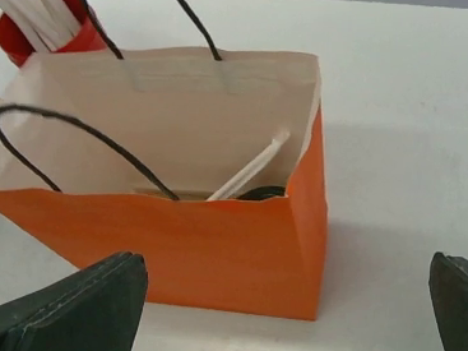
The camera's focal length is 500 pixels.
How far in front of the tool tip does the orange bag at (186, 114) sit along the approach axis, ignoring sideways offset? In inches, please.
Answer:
9in
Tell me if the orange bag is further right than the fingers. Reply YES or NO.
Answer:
NO
